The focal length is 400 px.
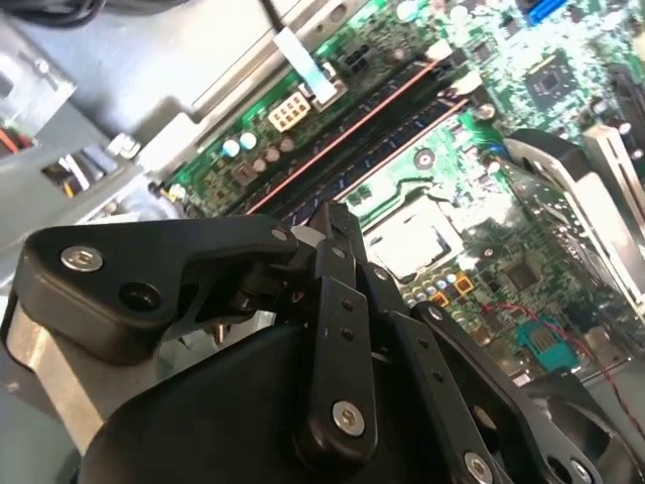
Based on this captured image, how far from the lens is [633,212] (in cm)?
22.2

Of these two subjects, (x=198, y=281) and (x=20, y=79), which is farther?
(x=20, y=79)

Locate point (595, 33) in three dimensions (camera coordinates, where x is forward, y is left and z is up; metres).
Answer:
(0.191, -0.132, 0.100)

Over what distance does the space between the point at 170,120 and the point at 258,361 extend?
18.6 cm

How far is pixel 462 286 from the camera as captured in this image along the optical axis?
0.252 m

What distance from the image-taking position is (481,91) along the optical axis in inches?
7.98

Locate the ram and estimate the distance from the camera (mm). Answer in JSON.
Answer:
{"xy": [385, 144], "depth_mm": 196}

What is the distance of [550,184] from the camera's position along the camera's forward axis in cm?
16.5

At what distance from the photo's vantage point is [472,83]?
0.185 meters

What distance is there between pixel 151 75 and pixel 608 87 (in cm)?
23.8

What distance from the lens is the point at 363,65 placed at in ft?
0.608

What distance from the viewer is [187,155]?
222 millimetres

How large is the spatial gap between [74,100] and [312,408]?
0.228 m

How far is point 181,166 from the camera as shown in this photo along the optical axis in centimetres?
22.1

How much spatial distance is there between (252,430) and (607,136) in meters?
0.226

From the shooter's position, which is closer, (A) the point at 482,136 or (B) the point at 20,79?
(B) the point at 20,79

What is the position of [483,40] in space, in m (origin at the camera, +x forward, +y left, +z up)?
(0.192, -0.079, 0.097)

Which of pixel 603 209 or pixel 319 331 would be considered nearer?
pixel 319 331
